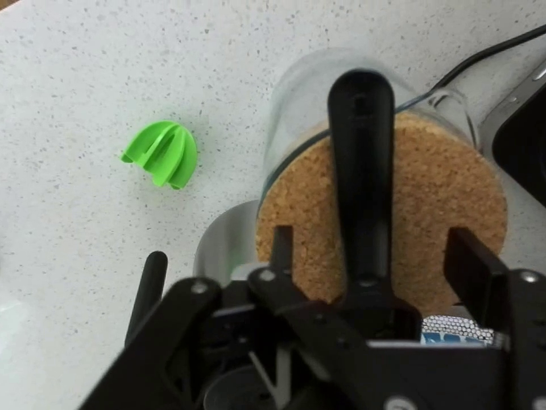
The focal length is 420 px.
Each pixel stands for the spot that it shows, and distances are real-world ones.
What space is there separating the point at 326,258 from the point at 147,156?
0.702 feet

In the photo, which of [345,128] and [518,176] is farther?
[518,176]

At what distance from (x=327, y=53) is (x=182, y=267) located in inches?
10.83

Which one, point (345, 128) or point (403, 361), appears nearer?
point (403, 361)

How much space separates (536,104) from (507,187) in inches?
4.08

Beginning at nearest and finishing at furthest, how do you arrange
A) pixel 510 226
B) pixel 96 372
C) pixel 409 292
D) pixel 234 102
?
pixel 409 292, pixel 234 102, pixel 510 226, pixel 96 372

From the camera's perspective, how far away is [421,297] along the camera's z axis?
0.184 metres

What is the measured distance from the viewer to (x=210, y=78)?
36.4cm

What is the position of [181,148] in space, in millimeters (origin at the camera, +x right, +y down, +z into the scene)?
(-76, -47, 353)

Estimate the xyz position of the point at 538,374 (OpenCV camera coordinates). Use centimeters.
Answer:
(4.9, 3.1, 7.5)

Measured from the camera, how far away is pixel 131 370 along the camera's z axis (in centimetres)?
8.7

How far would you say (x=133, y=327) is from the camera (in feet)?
1.032

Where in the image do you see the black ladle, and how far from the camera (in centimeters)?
(364, 188), 14.7 centimeters

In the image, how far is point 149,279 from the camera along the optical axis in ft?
1.179

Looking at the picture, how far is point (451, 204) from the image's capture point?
0.553 ft

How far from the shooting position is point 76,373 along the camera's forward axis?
1.854 feet

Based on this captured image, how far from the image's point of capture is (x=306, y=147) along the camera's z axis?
0.169 meters

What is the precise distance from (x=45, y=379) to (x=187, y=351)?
1.925 feet
